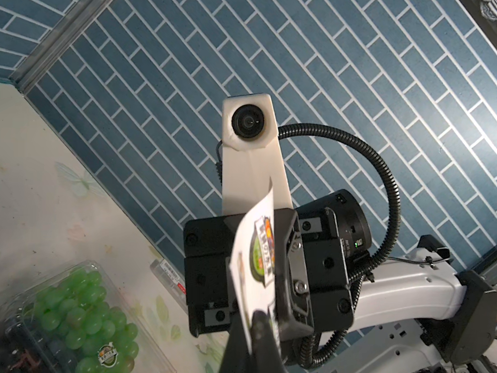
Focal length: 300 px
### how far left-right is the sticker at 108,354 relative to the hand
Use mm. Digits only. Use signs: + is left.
+142

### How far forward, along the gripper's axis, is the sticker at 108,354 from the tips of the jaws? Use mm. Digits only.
120

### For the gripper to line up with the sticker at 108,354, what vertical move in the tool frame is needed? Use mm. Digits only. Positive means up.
-226

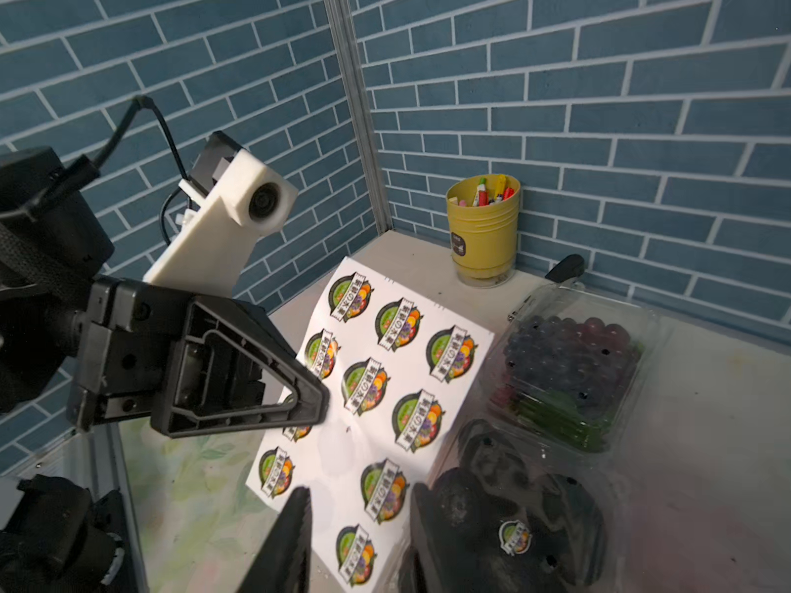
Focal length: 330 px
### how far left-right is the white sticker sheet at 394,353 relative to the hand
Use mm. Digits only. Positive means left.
-20

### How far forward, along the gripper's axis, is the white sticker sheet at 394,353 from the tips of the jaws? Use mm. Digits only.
72

